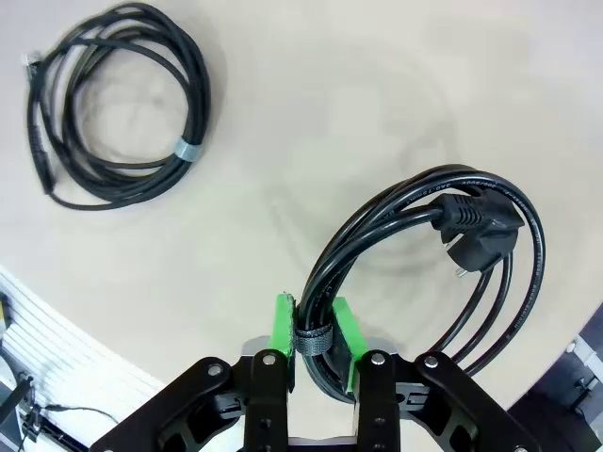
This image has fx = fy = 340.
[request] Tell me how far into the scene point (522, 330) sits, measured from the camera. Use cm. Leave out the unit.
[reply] 25.9
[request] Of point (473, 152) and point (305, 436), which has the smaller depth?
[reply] point (473, 152)
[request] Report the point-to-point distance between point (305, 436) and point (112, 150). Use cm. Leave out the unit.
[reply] 31.5
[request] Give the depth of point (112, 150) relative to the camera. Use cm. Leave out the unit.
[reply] 21.9
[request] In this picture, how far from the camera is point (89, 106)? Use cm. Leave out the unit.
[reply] 20.7
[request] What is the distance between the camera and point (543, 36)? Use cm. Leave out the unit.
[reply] 17.5
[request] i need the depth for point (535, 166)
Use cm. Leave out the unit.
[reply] 21.0
